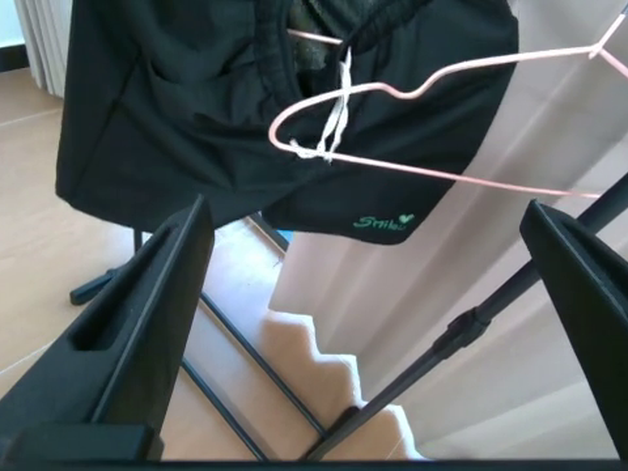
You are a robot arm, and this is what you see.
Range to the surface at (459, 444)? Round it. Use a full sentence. The camera depth at the surface at (459, 444) is 1.04 meters.
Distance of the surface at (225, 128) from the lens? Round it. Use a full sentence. The distance from the camera to the surface at (225, 128) is 0.44 meters.
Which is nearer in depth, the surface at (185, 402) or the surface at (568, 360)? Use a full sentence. Between the surface at (568, 360) and the surface at (185, 402), the nearer to the camera turns out to be the surface at (568, 360).
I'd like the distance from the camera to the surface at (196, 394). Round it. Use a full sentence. The image puts the surface at (196, 394) at a depth of 1.16 meters.
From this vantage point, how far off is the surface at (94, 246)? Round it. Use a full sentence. The camera depth at the surface at (94, 246) is 1.34 meters.
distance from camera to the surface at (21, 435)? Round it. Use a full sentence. The surface at (21, 435) appears at a camera distance of 0.08 meters.
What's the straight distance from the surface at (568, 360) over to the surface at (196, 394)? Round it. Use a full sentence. The surface at (196, 394) lies at a distance from the surface at (568, 360) of about 0.91 meters.
